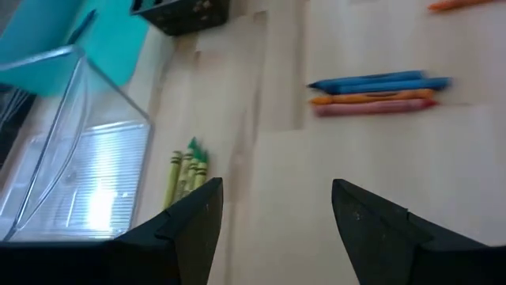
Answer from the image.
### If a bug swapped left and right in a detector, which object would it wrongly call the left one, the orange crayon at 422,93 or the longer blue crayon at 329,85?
The orange crayon.

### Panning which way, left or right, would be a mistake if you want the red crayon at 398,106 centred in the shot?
Left.

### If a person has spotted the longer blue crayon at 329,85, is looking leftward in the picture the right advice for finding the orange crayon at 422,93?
No.

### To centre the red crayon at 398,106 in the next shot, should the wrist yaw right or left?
Right.

